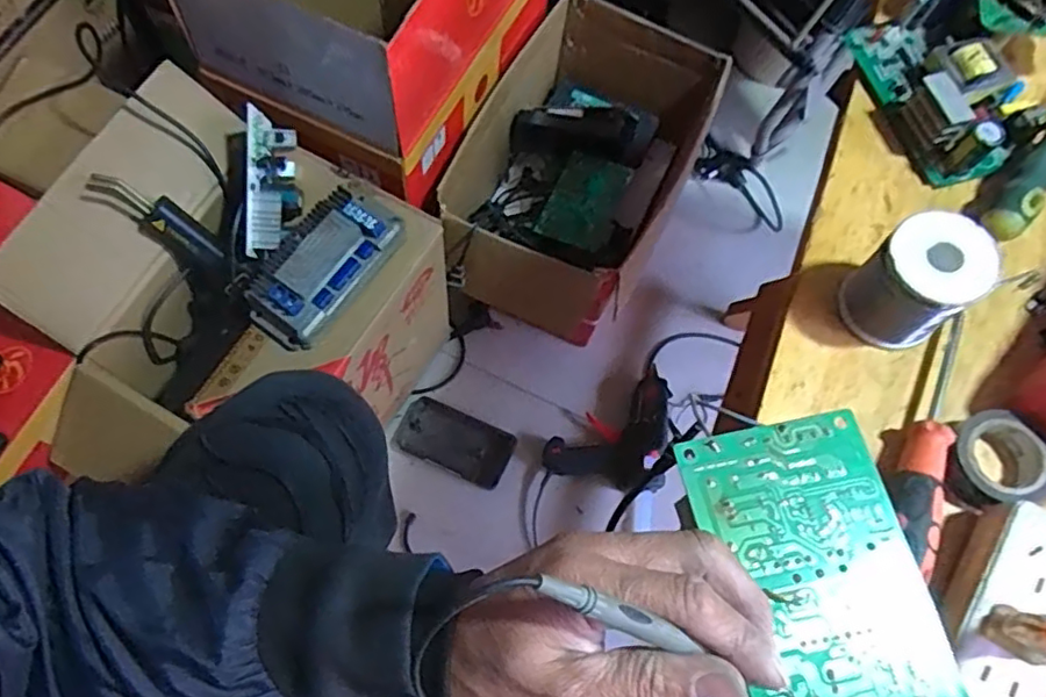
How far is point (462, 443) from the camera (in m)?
0.94
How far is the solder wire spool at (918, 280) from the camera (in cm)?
35.8
